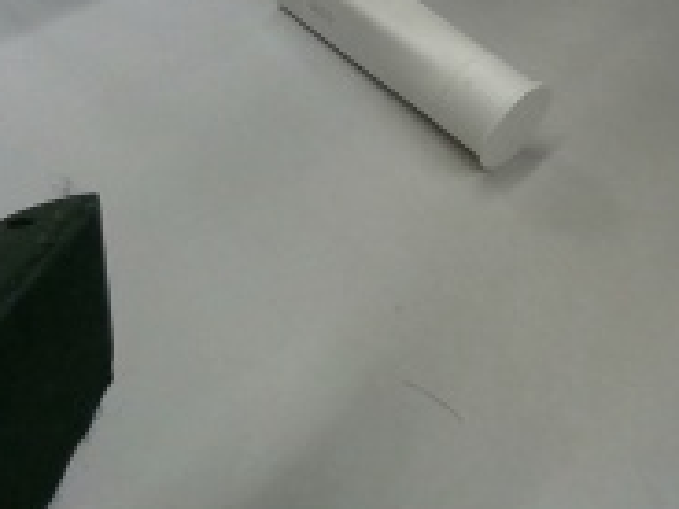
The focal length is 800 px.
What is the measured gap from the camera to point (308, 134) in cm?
21.5

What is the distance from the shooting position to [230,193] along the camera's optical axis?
198 millimetres

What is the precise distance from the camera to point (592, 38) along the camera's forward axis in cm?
26.3

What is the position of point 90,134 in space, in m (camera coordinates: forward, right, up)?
(0.203, -0.063, 0.031)

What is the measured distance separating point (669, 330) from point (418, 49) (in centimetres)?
9.5

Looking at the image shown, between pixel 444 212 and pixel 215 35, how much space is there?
0.09 m

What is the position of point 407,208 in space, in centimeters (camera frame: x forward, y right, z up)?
(20.5, 1.7, 1.2)

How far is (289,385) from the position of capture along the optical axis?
0.17 m

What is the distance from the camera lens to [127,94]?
0.702 ft

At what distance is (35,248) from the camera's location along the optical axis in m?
0.08

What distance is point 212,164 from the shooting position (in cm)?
20.3

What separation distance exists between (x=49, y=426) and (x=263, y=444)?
81mm

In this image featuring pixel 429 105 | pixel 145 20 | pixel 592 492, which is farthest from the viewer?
pixel 145 20

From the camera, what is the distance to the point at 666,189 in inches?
8.81

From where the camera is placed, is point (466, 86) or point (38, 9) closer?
point (466, 86)

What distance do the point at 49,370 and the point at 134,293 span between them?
9.6 cm

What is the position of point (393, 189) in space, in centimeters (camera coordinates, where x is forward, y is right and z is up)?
(20.8, 1.4, 1.7)

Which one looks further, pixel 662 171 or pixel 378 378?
pixel 662 171

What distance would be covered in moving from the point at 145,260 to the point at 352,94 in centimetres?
8.1

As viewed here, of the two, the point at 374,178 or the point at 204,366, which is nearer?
the point at 204,366

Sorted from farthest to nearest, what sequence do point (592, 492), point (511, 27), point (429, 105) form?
1. point (511, 27)
2. point (429, 105)
3. point (592, 492)

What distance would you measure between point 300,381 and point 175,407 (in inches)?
1.02

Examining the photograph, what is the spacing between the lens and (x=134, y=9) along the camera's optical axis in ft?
0.78
